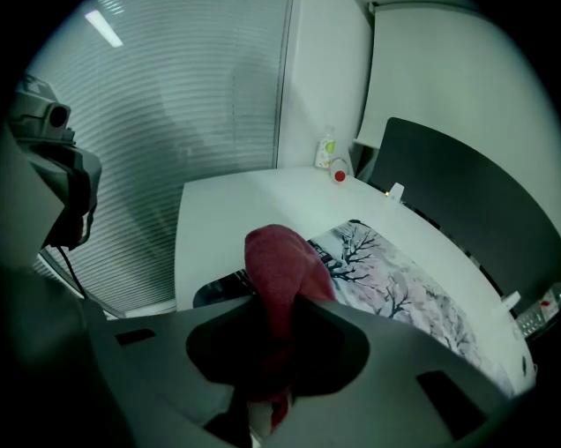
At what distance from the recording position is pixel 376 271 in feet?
0.514

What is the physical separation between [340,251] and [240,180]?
325mm

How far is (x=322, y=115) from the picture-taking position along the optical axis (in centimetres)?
45.3

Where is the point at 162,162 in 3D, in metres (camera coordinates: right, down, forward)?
(-0.364, -0.191, 0.314)

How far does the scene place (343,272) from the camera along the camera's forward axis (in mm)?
156

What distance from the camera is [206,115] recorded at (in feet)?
1.016

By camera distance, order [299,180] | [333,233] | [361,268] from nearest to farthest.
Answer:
[361,268] < [333,233] < [299,180]

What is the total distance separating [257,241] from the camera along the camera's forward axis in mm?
116

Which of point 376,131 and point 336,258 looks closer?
point 336,258

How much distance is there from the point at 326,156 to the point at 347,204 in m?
0.282

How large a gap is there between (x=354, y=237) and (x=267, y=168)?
0.429 metres

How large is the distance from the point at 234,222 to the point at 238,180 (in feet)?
0.664

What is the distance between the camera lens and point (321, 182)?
403 millimetres

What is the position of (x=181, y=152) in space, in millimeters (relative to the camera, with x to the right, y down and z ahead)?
(-308, -225, 331)

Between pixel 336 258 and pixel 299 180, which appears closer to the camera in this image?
pixel 336 258

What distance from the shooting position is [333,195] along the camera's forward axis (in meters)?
0.336

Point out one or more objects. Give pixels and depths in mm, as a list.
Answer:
- cloth (279, 263): 104 mm

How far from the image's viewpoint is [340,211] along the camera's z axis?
0.275m
